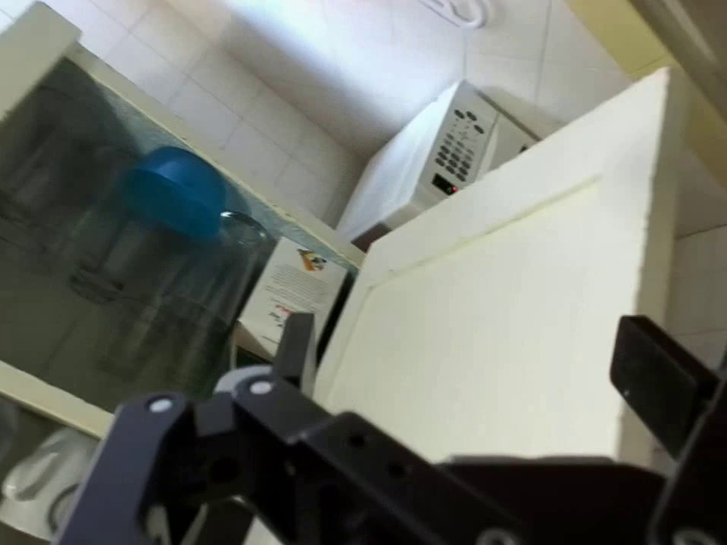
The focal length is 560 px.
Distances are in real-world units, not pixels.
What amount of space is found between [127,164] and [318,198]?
1.377 feet

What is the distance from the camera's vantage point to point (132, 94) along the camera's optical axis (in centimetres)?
58.0

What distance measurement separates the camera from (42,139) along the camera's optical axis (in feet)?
2.023

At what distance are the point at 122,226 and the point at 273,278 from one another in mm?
189

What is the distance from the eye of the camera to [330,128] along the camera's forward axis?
3.464 ft

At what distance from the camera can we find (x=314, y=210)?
102.7 centimetres

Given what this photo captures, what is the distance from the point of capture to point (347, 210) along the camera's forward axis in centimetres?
98.7

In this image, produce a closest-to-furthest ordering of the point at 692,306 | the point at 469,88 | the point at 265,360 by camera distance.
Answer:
the point at 265,360 < the point at 469,88 < the point at 692,306

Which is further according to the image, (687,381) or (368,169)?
(368,169)

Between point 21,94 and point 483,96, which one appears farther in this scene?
point 483,96

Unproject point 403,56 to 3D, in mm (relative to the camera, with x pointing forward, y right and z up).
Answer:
(851, 60, 330)

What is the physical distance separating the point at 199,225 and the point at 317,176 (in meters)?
0.439

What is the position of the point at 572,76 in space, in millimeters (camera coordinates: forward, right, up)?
(775, 290, 271)

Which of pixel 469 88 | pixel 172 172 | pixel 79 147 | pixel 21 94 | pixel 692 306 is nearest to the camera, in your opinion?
pixel 21 94

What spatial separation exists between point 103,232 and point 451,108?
0.496 metres

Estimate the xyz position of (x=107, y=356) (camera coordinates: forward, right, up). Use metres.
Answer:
(0.784, -0.363, -0.120)

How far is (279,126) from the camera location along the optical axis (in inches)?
40.28

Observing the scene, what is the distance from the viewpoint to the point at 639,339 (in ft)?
0.481

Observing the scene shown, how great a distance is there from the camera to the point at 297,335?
141 millimetres

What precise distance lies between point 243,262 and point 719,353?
72.6 centimetres

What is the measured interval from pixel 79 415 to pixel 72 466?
6.3 centimetres

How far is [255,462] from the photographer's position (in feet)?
0.379

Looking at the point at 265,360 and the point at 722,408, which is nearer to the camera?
the point at 722,408
